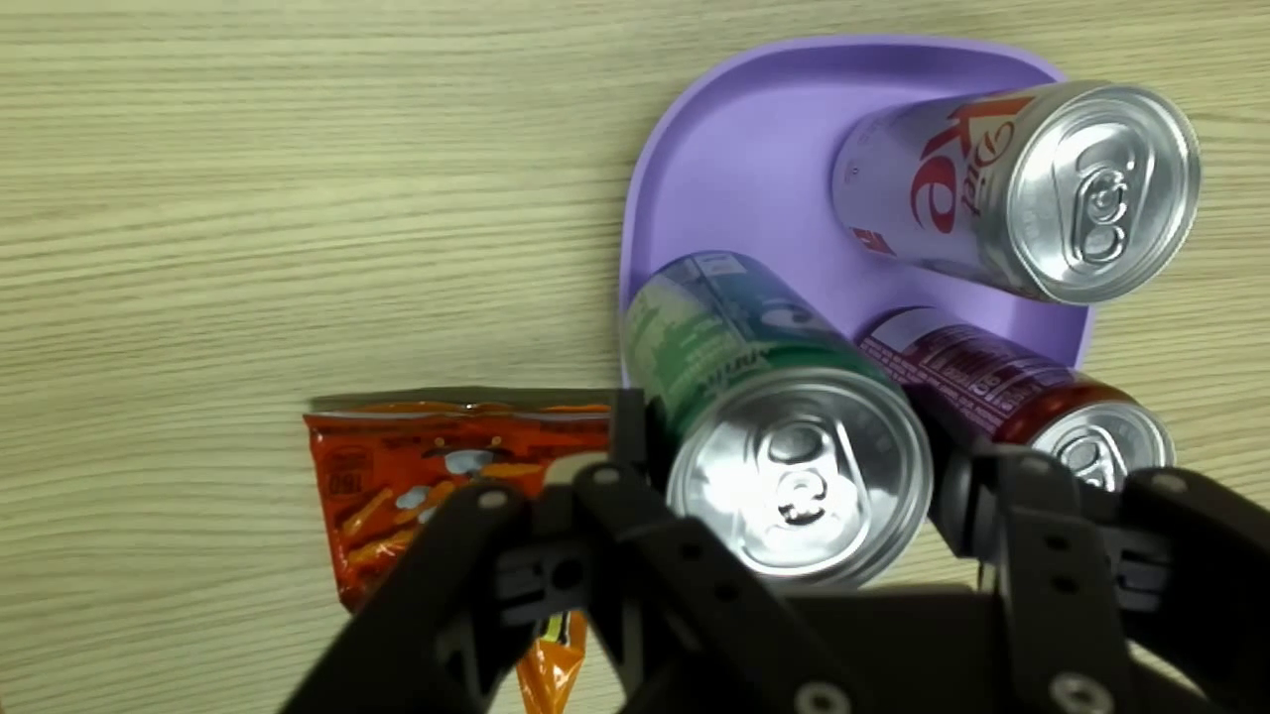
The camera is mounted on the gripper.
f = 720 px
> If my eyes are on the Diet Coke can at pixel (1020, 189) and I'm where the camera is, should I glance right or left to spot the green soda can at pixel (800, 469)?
Left
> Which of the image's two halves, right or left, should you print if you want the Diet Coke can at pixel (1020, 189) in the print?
Right
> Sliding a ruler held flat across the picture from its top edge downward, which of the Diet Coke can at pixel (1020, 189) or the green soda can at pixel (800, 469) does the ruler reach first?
The Diet Coke can
